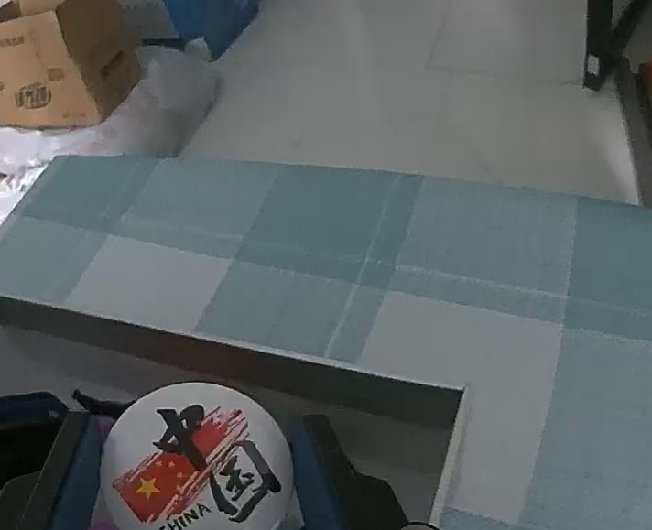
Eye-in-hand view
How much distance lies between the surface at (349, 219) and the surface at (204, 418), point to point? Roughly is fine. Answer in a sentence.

The distance separating the surface at (349, 219) and the surface at (204, 418) is roughly 15 centimetres.

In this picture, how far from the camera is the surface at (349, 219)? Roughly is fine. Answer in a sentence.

From where the picture was taken, the surface at (349, 219) is about 25 centimetres away.

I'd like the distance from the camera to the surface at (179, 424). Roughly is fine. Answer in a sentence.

Looking through the camera, the surface at (179, 424) is about 12 centimetres away.

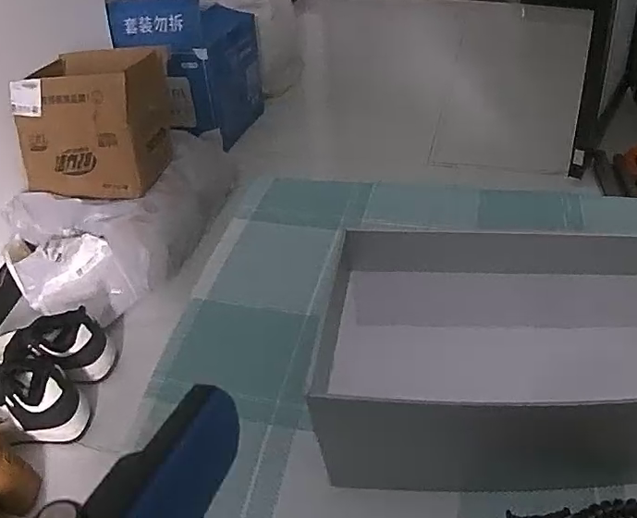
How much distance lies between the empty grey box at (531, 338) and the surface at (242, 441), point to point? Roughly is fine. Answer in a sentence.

The distance separating the empty grey box at (531, 338) and the surface at (242, 441) is roughly 15 centimetres.

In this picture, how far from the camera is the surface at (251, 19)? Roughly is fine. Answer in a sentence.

From where the picture was taken, the surface at (251, 19) is about 129 centimetres away.

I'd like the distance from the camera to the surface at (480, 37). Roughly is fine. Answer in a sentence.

Looking through the camera, the surface at (480, 37) is about 182 centimetres away.

